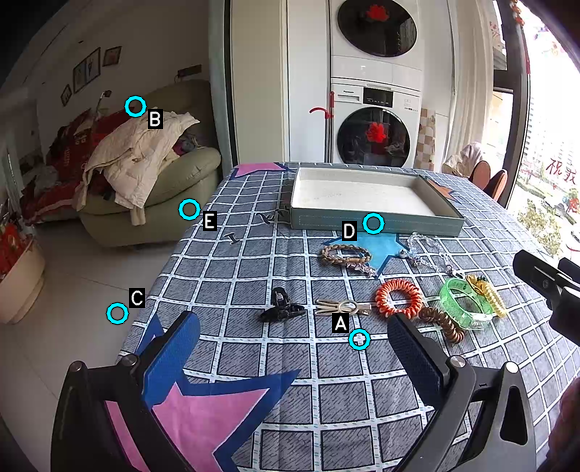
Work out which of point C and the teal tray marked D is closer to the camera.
the teal tray marked D
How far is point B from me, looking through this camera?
1.18 metres
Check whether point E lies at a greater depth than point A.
yes
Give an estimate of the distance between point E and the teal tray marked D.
0.91 metres
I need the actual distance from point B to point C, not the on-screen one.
1.55 metres
